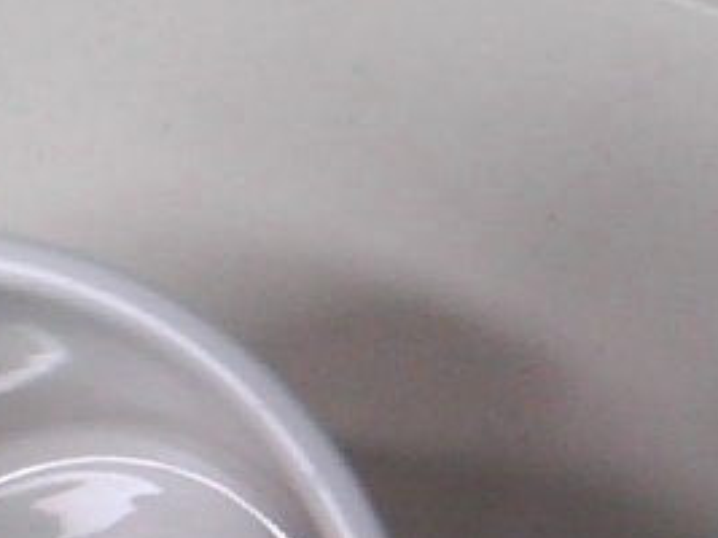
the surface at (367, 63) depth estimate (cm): 22
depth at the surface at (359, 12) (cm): 22
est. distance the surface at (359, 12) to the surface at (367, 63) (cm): 1
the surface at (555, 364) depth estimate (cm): 20
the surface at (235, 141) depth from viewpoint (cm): 21
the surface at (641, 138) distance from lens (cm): 21
